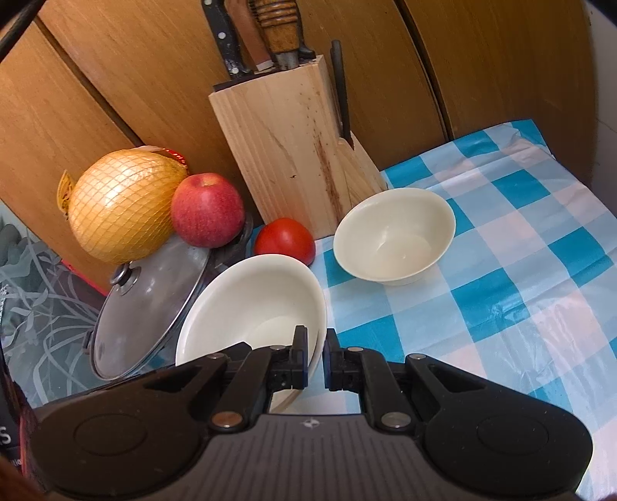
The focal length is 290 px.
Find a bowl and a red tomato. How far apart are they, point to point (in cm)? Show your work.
Bowl: at (395, 234), depth ≈ 28.9 cm
Red tomato: at (285, 237), depth ≈ 30.7 cm
Difference in the image plane ≈ 11.5 cm
Depth difference = 30.7 − 28.9 = 1.8 cm
Straight-line distance = √(difference in the image plane² + depth difference²) = √(11.5² + 1.8²) = 11.6 cm
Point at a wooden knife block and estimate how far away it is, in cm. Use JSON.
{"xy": [279, 122], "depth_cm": 24.7}
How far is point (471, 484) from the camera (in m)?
0.033
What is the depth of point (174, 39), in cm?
22.5
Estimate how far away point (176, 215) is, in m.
0.273
